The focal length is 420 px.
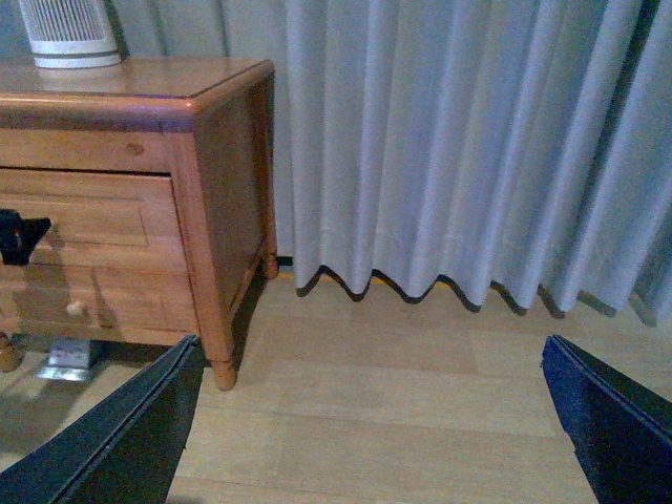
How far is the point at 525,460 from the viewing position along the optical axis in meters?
0.645

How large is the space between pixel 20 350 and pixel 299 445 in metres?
0.623

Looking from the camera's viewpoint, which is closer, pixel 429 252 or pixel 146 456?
pixel 146 456

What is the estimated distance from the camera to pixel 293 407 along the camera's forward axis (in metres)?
0.731

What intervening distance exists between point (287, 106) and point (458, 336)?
1.932ft

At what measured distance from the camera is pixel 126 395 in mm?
77

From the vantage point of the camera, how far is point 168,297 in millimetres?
612

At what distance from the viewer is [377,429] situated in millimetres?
692

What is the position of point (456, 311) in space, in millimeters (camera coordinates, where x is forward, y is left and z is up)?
(961, -276, -125)

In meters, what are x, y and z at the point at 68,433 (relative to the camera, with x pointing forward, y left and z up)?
(0.069, 0.044, -0.029)

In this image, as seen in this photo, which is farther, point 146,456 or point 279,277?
point 279,277

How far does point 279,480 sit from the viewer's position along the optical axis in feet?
2.025

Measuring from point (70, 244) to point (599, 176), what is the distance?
0.886m

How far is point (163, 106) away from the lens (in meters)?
0.451

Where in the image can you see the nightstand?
[210, 189]

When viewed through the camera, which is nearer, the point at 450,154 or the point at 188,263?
the point at 188,263

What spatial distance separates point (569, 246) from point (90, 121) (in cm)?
87.0

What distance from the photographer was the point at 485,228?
829mm
